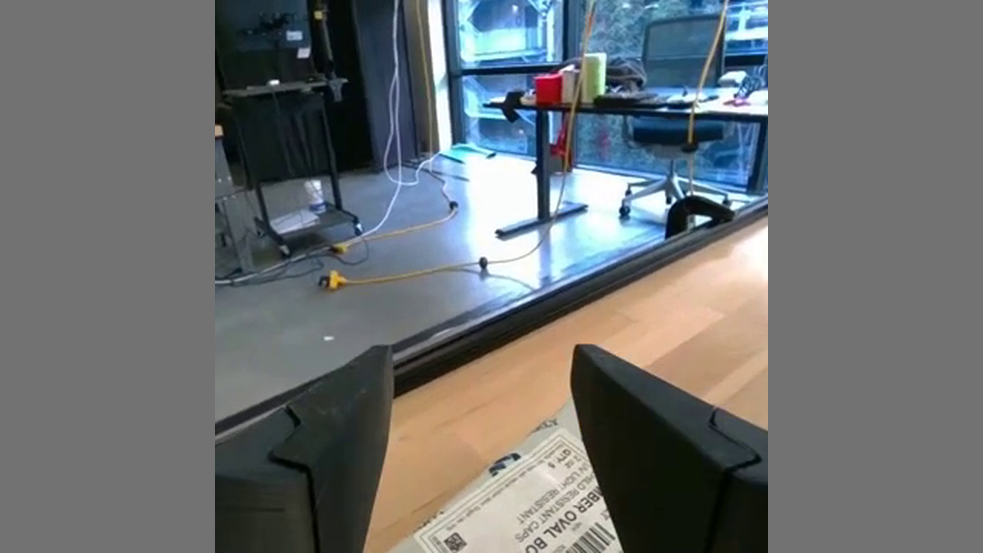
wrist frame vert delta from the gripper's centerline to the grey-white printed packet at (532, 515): Down by 12.7 centimetres.
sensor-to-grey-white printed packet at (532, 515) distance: 23.2 centimetres.
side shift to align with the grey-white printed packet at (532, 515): Right by 3.5 centimetres.
